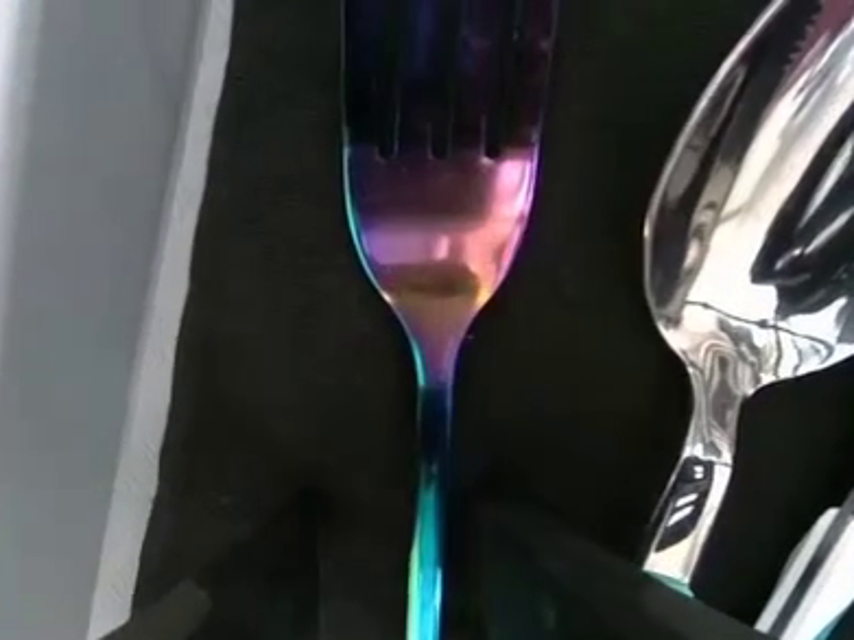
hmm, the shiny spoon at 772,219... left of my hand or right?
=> right
